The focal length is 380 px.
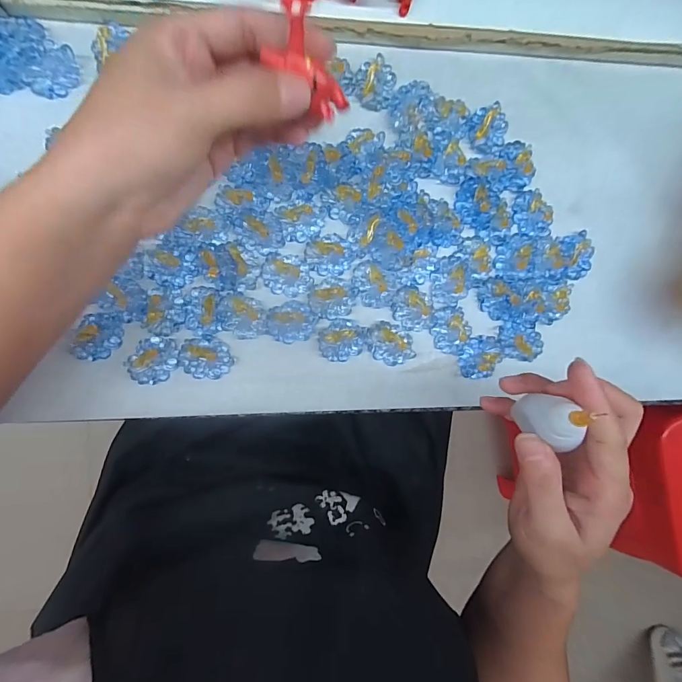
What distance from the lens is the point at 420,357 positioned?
0.296m

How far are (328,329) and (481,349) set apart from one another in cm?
12.1

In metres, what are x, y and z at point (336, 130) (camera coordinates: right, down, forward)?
(-0.003, -0.157, 0.282)

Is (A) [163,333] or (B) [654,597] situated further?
(B) [654,597]

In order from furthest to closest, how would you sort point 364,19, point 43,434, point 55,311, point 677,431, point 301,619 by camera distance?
point 677,431 → point 43,434 → point 364,19 → point 301,619 → point 55,311

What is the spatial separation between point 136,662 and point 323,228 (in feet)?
0.880

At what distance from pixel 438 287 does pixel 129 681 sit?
283mm

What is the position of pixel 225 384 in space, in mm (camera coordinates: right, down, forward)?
(-86, 32, 283)

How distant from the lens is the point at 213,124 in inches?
6.03

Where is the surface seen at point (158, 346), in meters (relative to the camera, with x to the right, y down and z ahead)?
(-0.132, 0.004, 0.274)

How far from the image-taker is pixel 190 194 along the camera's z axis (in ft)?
0.606

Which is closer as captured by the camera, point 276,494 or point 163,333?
point 163,333

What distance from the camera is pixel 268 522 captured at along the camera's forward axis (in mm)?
284

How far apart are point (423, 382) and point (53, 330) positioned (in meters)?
0.238

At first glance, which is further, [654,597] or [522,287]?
[654,597]

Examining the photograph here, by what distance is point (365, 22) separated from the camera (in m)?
0.265

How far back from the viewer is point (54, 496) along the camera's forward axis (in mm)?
498

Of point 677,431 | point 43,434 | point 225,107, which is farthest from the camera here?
point 677,431

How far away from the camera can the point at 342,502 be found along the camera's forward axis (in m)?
0.293

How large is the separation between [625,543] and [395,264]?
28.73 inches

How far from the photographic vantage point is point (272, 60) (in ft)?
0.539

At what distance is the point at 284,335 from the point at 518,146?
23.1 cm

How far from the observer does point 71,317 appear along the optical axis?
193 millimetres
